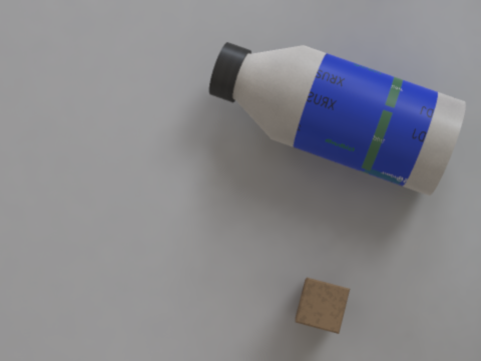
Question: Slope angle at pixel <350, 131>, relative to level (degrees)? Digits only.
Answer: 32

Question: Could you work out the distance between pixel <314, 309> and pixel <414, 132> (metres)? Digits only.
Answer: 0.100

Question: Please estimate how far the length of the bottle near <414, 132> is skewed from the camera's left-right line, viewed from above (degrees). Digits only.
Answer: 21

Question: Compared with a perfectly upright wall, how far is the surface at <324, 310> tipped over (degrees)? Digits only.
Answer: 90

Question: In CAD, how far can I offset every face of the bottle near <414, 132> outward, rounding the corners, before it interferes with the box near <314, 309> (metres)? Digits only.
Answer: 0.061

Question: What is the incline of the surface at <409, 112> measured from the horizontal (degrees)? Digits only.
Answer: 9

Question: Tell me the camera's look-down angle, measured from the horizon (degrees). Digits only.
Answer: 80

